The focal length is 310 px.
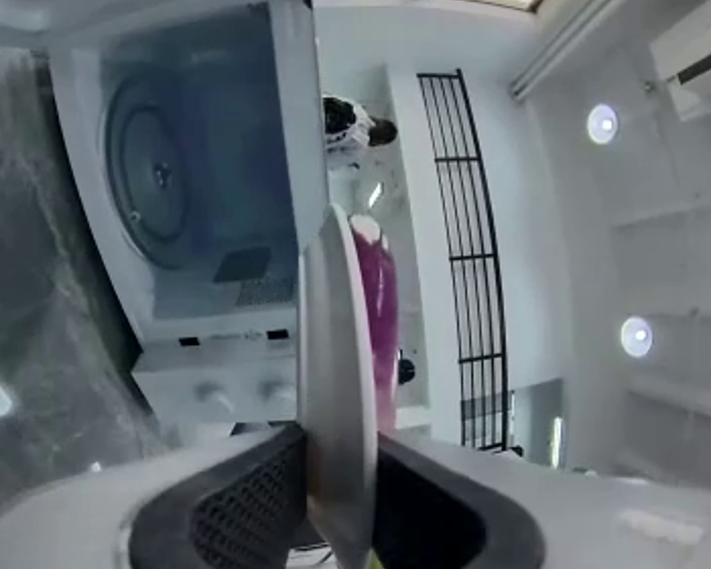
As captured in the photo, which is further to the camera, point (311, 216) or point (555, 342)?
point (555, 342)

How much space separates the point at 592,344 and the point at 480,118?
4058 mm

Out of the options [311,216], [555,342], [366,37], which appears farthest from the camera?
[555,342]

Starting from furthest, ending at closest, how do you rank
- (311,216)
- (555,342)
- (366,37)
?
(555,342) → (366,37) → (311,216)

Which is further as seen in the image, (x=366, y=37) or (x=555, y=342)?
(x=555, y=342)

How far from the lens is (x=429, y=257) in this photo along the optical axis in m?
4.170

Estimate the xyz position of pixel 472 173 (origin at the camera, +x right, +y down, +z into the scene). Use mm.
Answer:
(1768, -1656, 4334)

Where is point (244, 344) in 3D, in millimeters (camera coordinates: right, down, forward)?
(-120, 66, 319)

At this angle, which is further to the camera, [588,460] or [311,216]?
[588,460]

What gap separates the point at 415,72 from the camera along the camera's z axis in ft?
14.095

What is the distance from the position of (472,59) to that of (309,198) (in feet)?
18.119

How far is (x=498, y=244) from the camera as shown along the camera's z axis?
4.351m

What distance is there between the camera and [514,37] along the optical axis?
11.710 ft

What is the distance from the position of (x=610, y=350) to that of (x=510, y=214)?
2836 mm

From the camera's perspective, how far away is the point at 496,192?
4.383 m

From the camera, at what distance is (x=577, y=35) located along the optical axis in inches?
114.36

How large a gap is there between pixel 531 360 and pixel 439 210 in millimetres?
2739

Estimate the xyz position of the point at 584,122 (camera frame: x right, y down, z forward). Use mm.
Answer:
(3794, -2623, 4085)

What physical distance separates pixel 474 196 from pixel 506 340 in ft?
7.233

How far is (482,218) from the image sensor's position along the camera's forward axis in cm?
433.1

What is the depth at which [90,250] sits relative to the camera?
250 millimetres

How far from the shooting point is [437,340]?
417.9 centimetres

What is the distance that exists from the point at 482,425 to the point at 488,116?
15.965 ft
